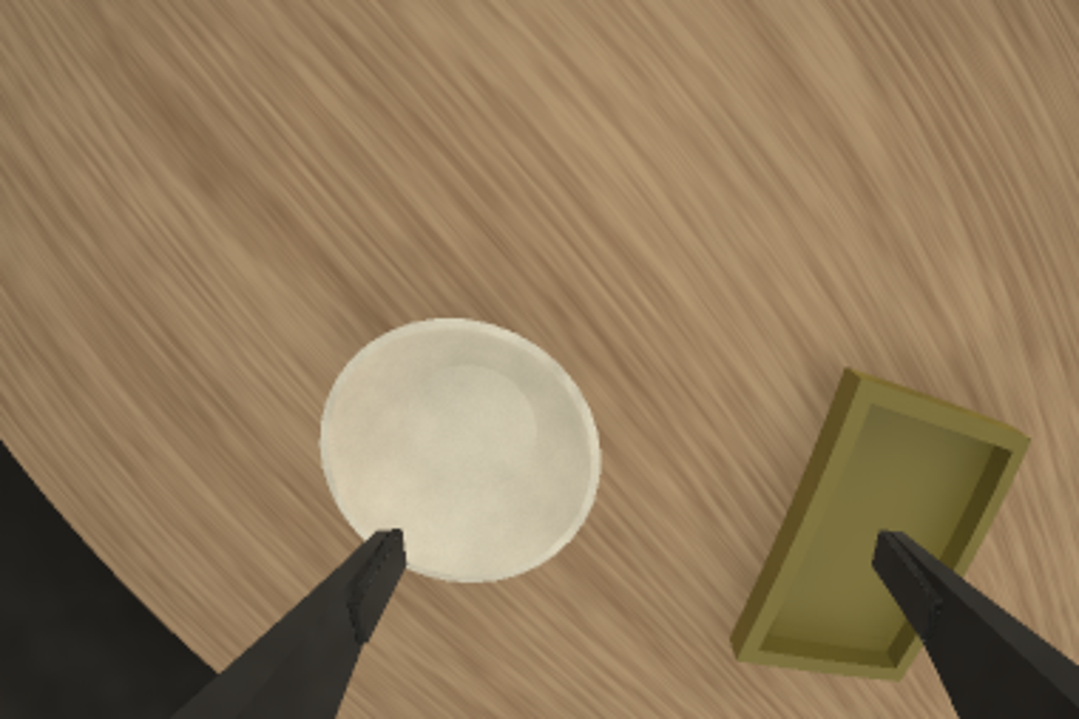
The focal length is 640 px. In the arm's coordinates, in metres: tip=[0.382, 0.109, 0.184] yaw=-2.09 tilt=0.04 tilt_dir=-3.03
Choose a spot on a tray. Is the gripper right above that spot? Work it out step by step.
Tray: at (873, 493)
Where the gripper would land: (619, 391)
Gap right in the image ≈ 0.107 m
Gap up in the image ≈ -0.042 m
Image right, in the arm's axes = (cos(yaw), sin(yaw)) = (cos(-2.09), sin(-2.09)) = (-0.496, -0.868)
Image up, in the arm's axes = (-sin(yaw), cos(yaw)) = (0.868, -0.496)
Move = gap right * image right + gap up * image up = 0.107 * (-0.496, -0.868) + (-0.042) * (0.868, -0.496) = (-0.090, -0.072) m
New position = tip + move = (0.382, 0.109) + (-0.090, -0.072) = (0.292, 0.037) m
Length of the move = sqrt((-0.090)^2 + (-0.072)^2) = 0.115 m
Lined up (within 0.02 m)? 0.115 >= 0.02, so no
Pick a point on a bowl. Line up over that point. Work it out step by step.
Bowl: at (461, 450)
Where the gripper would land: (619, 391)
Gap right in the image ≈ -0.059 m
Gap up in the image ≈ -0.021 m
Image right, in the arm's axes = (cos(yaw), sin(yaw)) = (cos(-2.09), sin(-2.09)) = (-0.496, -0.868)
Image up, in the arm's axes = (-sin(yaw), cos(yaw)) = (0.868, -0.496)
Move = gap right * image right + gap up * image up = -0.059 * (-0.496, -0.868) + (-0.021) * (0.868, -0.496) = (0.011, 0.062) m
New position = tip + move = (0.382, 0.109) + (0.011, 0.062) = (0.393, 0.171) m
Length of the move = sqrt(0.011^2 + 0.062^2) = 0.063 m
Lined up already (within 0.02 m)? 0.063 >= 0.02, so no
